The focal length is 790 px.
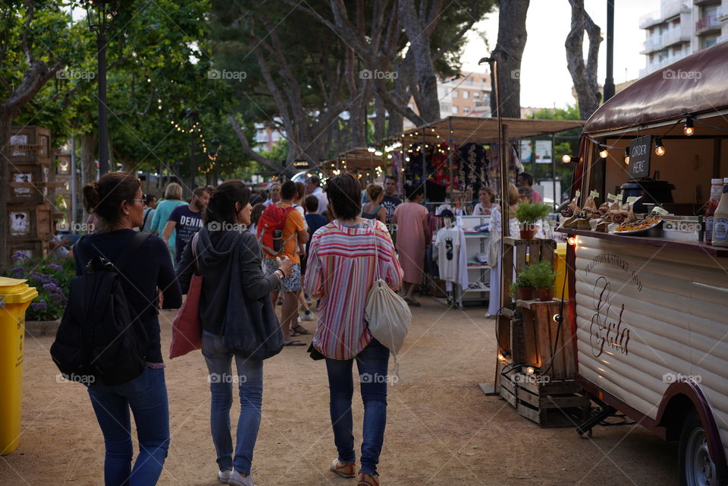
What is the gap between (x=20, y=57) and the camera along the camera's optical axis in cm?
1470

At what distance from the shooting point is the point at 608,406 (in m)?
5.40

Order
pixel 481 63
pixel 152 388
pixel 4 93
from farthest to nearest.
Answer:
pixel 4 93 > pixel 481 63 > pixel 152 388

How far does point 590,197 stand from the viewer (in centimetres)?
589

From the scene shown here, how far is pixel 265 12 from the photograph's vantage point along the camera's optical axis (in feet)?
86.8

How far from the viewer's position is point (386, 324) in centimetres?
447

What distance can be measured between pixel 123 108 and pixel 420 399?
23.7 metres

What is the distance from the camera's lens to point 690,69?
443 centimetres

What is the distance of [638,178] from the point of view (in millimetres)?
5008

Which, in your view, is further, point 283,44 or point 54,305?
point 283,44

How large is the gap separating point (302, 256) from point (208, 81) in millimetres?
8062

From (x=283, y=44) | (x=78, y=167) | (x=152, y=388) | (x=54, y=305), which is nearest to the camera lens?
(x=152, y=388)

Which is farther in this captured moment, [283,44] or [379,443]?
[283,44]

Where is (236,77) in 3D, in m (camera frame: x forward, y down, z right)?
(30.50, -6.38, -4.92)

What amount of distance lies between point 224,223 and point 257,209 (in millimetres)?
6037

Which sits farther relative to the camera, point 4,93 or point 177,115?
point 177,115

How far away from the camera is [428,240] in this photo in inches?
504

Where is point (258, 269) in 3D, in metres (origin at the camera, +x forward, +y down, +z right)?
(4.53, 0.15, -0.60)

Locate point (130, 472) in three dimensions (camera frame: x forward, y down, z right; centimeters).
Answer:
(386, 112, -114)

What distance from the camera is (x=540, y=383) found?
5895mm

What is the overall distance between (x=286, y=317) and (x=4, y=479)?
15.5 ft

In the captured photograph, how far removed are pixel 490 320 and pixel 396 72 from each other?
2037 cm

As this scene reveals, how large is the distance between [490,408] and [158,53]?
37.4 ft
